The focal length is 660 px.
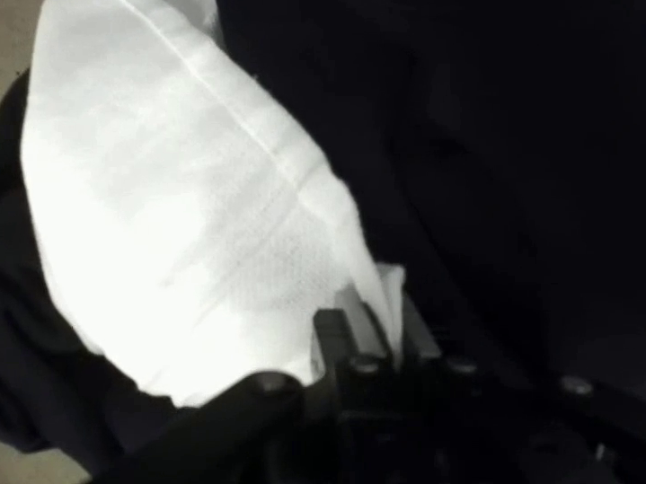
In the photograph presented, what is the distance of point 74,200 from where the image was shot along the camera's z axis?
18.6 centimetres

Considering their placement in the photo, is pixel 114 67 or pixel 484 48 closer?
pixel 484 48

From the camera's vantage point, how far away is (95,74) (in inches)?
7.55

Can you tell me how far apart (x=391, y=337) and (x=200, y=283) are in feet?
0.196

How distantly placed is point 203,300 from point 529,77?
0.098m

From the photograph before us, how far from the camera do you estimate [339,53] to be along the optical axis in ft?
0.582

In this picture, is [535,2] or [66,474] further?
[66,474]

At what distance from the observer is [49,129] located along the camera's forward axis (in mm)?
189

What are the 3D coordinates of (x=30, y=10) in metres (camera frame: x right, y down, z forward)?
(-0.509, -0.406, 1.115)

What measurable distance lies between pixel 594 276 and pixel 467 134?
0.140ft

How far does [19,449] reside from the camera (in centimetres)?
21.1

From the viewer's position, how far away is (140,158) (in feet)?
0.608

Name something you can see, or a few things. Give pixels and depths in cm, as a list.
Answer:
- white cloth (178,206): 18.2 cm

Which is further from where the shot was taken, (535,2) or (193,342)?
(193,342)

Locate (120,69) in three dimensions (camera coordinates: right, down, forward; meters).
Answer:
(-0.060, -0.051, 0.191)

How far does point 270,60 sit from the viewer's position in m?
0.184

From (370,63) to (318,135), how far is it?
0.022 meters

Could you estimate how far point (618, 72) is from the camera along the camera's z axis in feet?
0.501
